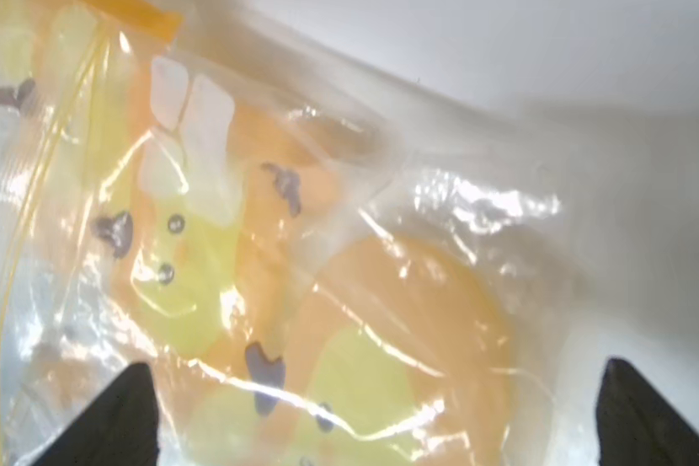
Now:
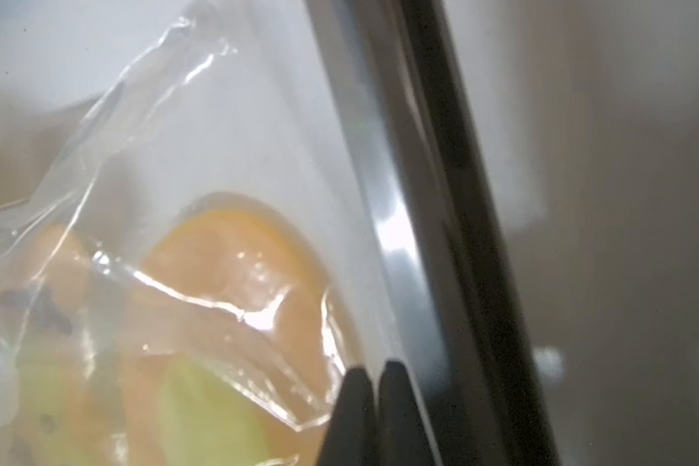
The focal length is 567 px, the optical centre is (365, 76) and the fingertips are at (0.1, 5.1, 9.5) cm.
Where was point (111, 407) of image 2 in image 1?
[293, 297]
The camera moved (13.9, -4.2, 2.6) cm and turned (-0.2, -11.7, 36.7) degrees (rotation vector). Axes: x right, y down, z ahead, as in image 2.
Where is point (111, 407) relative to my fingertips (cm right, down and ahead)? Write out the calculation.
Same point in image 1: (293, 297)
Lens distortion: small
Corrected for the turn = (293, 297) rotated by (0.2, 11.7, -36.7) degrees = (550, 262)
Disparity in x = 550 - 111 = 439 px
Pixels from centre = 550 - 365 = 185 px
Depth = (focal length × move right - pixels from centre × move ahead) / disparity = (567 × 13.9 - 185 × 2.6) / 439 = (7881.3 - 481) / 439 = 7400.3 / 439 = 16.9 cm
Right of the camera ≈ -7.6 cm
Down from the camera ≈ 9.2 cm
From the fingertips = (right, down, depth) - fingertips = (-7.6, 9.2, 16.9) - (0.1, 5.1, 9.5) = (-7.7, 4.1, 7.4) cm
Between the fingers? no
